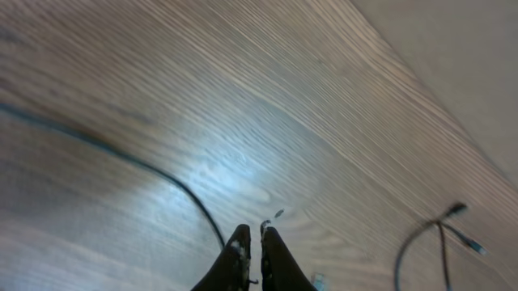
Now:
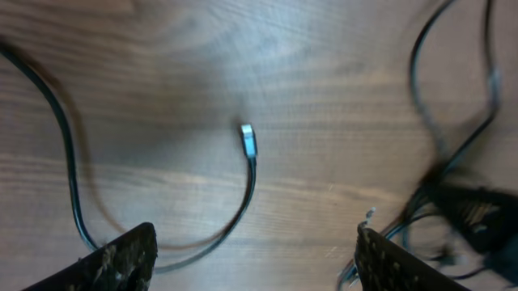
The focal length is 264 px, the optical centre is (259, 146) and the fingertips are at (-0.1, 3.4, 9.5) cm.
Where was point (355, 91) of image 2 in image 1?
[364, 274]
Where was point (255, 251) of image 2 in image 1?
out of view
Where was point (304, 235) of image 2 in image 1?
out of view
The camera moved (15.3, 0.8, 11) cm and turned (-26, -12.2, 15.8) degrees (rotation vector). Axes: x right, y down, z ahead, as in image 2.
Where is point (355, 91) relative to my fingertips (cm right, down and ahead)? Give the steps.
Same point in image 1: (364, 274)
Lens distortion: small
With the camera's turn undone = (364, 274) rotated by (26, 12.2, -15.8) degrees = (440, 112)
Parallax in x = 440 - 355 = 85 px
Pixels from centre = 440 - 259 = 181 px
Depth = (focal length * move right - pixels from centre * move ahead) / parallax = (264 * 15.3 - 181 * 11) / 85 = (4039.2 - 1991) / 85 = 2048.2 / 85 = 24.1 cm
Right of the camera = (x - centre x) * depth / focal length = (355 - 259) * 24.1 / 264 = 8.8 cm
Down from the camera = (y - centre y) * depth / focal length = (91 - 146) * 24.1 / 264 = -5.0 cm
From the fingertips = (right, down, depth) - fingertips = (8.8, -5.0, 24.1) - (-0.1, 3.4, 9.5) = (8.9, -8.4, 14.6) cm
Would the fingertips close on that exact spot? no
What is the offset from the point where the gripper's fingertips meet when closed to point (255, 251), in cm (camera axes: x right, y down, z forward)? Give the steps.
Same point in image 1: out of view, so can't triangulate
Depth by eye ~ 28.1 cm
Right of the camera = (x - centre x) * depth / focal length = (255 - 259) * 28.1 / 264 = -0.4 cm
Down from the camera = (y - centre y) * depth / focal length = (251 - 146) * 28.1 / 264 = 11.2 cm
From the fingertips = (right, down, depth) - fingertips = (-0.4, 11.2, 28.1) - (-0.1, 3.4, 9.5) = (-0.3, 7.8, 18.6) cm
Would the fingertips close on that exact spot? no
